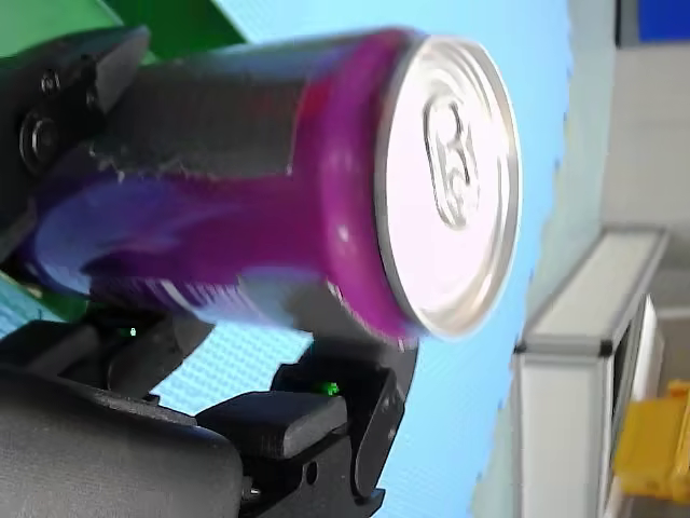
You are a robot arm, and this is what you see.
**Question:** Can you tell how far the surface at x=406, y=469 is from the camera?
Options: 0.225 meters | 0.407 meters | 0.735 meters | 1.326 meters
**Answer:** 0.407 meters

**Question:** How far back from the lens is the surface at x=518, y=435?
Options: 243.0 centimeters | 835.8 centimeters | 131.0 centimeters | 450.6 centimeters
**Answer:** 131.0 centimeters

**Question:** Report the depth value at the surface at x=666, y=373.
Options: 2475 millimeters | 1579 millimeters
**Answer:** 1579 millimeters

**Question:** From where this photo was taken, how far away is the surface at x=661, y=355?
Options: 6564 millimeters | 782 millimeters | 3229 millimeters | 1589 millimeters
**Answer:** 1589 millimeters

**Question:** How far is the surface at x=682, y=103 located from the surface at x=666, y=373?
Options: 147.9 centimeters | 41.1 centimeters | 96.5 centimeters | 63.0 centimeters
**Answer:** 63.0 centimeters

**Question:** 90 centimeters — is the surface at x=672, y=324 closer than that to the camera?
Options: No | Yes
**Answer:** No

